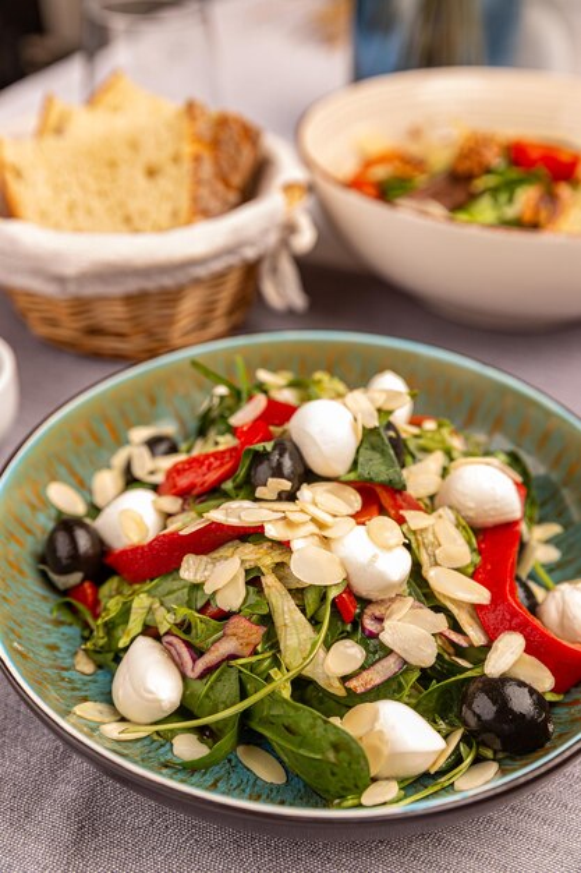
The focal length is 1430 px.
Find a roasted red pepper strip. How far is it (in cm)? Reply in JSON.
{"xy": [172, 550], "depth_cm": 44.1}
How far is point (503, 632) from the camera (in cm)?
42.5
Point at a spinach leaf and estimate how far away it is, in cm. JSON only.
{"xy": [310, 744], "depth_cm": 39.3}
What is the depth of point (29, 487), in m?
0.481
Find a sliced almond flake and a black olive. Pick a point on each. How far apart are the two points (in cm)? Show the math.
Sliced almond flake: pixel (488, 465), depth ≈ 46.5 cm
Black olive: pixel (506, 714), depth ≈ 39.5 cm
Difference across the image ≈ 6.8 cm
Depth difference = 46.5 - 39.5 = 7.0 cm
Straight-line distance = sqrt(difference across the image^2 + depth difference^2) = sqrt(6.8^2 + 7.0^2) = 9.8 cm
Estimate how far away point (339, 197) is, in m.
0.623
